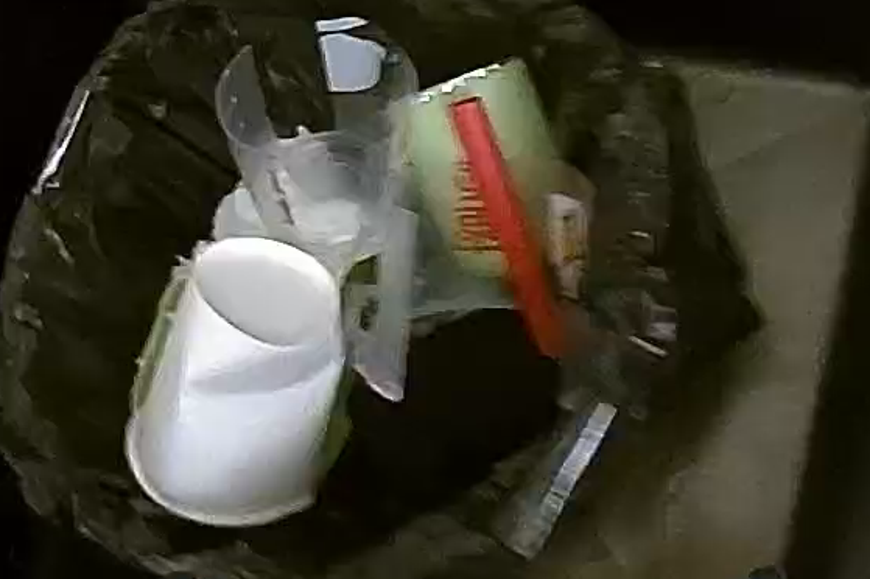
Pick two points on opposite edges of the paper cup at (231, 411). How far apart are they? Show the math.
Physical span ≈ 10.6 cm
Opposite edges: (205, 523), (272, 240)
Span in the image = √((272 − 205)² + (523 − 240)²) = 291 px
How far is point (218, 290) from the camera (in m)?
0.32
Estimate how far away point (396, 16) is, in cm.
34.0
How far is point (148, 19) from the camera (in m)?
0.33
